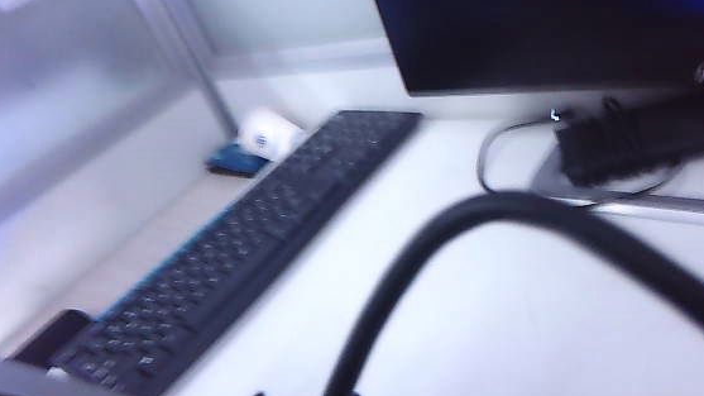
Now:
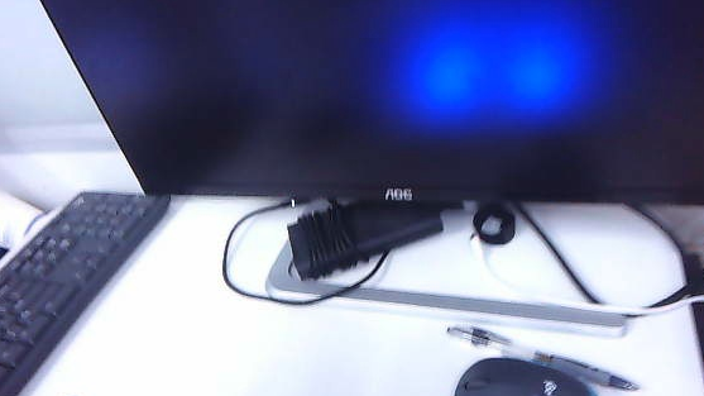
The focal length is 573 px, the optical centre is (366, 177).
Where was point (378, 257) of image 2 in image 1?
[666, 167]
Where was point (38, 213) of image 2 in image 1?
[299, 131]
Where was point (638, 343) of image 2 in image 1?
out of view
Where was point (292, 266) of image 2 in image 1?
[560, 173]
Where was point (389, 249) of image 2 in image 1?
[681, 159]
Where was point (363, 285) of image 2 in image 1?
[653, 192]
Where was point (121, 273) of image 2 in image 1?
[377, 177]
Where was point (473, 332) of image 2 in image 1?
out of view
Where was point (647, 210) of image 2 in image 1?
out of view
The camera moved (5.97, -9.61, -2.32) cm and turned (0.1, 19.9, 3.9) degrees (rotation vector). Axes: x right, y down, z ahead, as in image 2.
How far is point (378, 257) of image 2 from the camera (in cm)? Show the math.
Match in image 1: (666, 167)
Lens distortion: small
Without the rotation = (666, 167) rotated by (-0.1, -19.9, -3.9) degrees = (443, 157)
Parallax in y = 157 - 257 = -100 px
Pixels from centre = 157 - 177 = -20 px
Depth = (focal length · move down - pixels from centre · move ahead) / parallax = (573 · (-9.61) - (-20) · (-2.32)) / (-100) = (-5506.53 - 46.4) / (-100) = -5552.93 / (-100) = 55.5 cm
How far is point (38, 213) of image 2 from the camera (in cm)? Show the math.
Match in image 1: (299, 131)
Lens distortion: small
Without the rotation = (299, 131) rotated by (-0.1, -19.9, -3.9) degrees = (76, 139)
Parallax in y = 139 - 213 = -74 px
Pixels from centre = 139 - 177 = -38 px
Depth = (focal length · move down - pixels from centre · move ahead) / parallax = (573 · (-9.61) - (-38) · (-2.32)) / (-74) = (-5506.53 - 88.16) / (-74) = -5594.69 / (-74) = 75.6 cm
